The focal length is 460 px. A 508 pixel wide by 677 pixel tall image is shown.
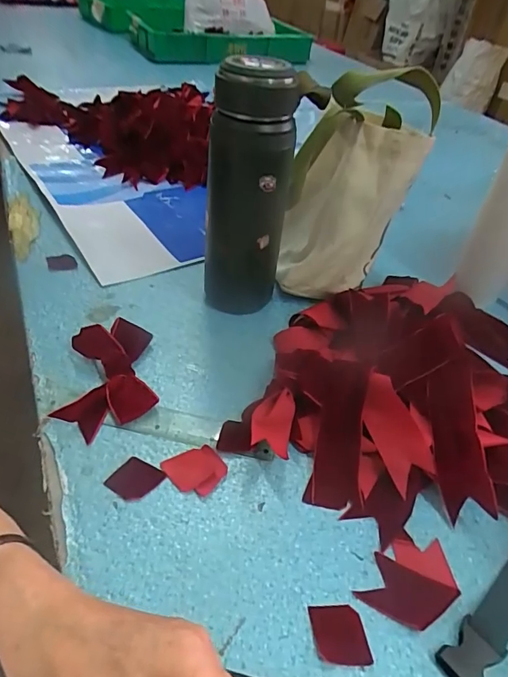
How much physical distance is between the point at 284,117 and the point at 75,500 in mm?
347

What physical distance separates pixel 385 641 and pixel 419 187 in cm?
71.0

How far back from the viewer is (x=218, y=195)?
442 mm

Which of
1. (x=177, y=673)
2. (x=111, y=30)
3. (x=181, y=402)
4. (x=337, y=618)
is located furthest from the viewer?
(x=111, y=30)

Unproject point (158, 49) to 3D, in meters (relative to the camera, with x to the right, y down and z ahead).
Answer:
(-0.277, -0.837, 1.320)

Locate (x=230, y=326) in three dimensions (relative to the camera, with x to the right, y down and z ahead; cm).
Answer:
(-2.6, -1.4, 51.5)

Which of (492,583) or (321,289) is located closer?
(492,583)

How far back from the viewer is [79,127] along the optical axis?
0.906 m

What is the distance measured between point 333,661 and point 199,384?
246 millimetres

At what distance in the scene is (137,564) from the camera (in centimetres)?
31.7

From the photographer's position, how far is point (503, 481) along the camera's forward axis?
36.5cm

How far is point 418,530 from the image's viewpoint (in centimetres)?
35.1

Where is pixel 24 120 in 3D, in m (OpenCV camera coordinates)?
(-0.452, -0.430, 0.900)

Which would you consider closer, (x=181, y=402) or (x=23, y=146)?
(x=181, y=402)

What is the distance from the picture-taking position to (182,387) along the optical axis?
0.439 meters

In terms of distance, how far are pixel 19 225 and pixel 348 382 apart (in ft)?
1.654

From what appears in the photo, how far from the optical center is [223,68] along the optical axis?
0.377m

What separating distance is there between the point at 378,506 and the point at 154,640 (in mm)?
218

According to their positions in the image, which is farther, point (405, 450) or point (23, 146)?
point (23, 146)

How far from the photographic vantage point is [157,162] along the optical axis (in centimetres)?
77.9

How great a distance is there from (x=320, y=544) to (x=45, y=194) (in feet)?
2.029

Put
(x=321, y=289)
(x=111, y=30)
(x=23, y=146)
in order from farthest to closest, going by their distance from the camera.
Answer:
(x=111, y=30), (x=23, y=146), (x=321, y=289)

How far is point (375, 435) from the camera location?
377 mm
